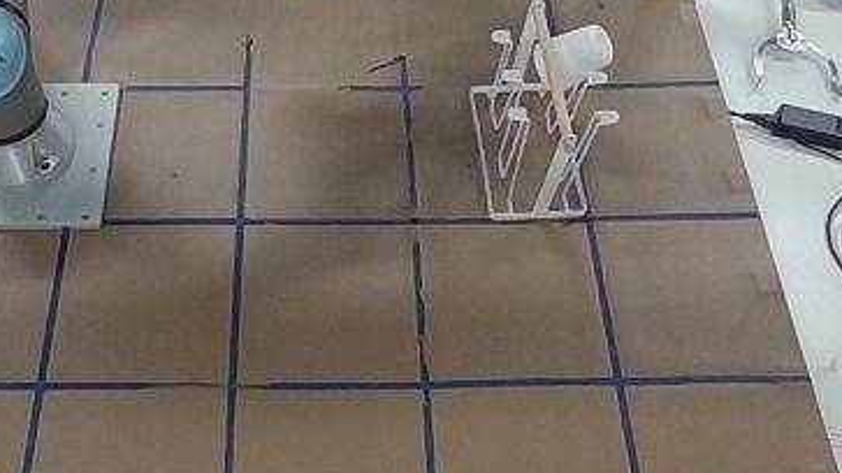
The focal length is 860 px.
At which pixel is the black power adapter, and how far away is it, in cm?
(831, 131), 132.1 cm
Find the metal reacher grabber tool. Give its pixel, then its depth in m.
(789, 38), 1.417 m
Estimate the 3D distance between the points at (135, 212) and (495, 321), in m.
0.511
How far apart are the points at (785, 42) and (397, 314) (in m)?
0.848
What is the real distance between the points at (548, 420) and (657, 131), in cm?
48.9
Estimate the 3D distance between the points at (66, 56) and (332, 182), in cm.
47.4
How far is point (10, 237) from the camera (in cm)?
116.8
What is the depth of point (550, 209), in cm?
117.9
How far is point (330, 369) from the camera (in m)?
1.073
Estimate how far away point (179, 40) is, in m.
1.350
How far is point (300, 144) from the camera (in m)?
1.243
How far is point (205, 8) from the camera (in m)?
1.385
